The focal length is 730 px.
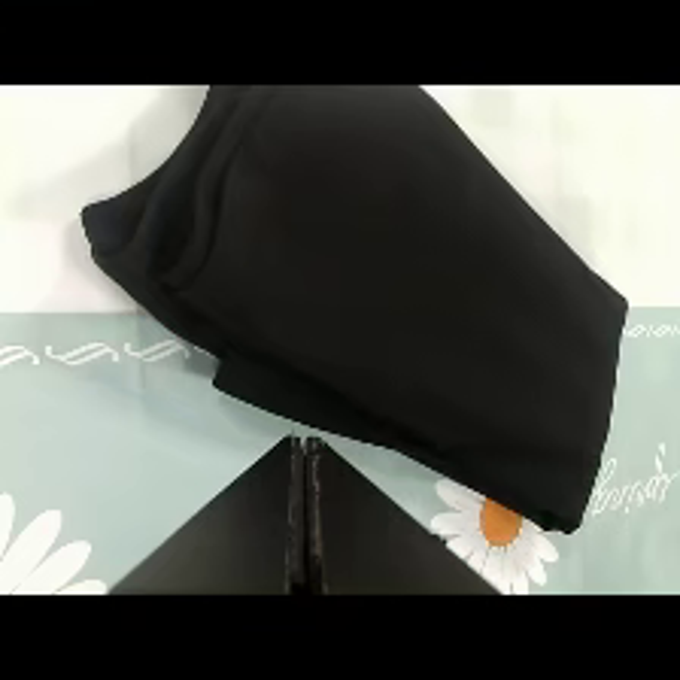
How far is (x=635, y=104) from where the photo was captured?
568 mm

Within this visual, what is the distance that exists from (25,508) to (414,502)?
8.39 inches

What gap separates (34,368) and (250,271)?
11.4 centimetres

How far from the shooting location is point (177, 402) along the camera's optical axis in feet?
1.13

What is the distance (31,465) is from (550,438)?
31.9 centimetres

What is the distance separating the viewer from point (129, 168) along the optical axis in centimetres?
33.9

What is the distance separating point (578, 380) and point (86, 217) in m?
0.34

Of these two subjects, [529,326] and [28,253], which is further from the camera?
[529,326]

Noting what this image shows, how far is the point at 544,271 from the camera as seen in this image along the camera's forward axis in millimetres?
478

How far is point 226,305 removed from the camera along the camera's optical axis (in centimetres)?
36.0

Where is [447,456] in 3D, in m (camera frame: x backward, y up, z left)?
(-0.432, -0.062, -0.077)

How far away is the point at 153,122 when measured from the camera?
1.137ft

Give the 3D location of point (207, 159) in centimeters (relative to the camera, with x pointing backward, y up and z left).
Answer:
(-35.7, 9.4, 5.3)

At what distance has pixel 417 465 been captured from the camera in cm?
42.3

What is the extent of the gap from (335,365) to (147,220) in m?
0.12

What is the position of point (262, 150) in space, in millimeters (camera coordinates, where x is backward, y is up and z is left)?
(-372, 103, 28)

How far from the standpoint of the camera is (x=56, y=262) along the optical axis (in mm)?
318

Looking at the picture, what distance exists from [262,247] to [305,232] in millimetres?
27

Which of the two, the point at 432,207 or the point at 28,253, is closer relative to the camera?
the point at 28,253

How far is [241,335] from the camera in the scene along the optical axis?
14.25 inches
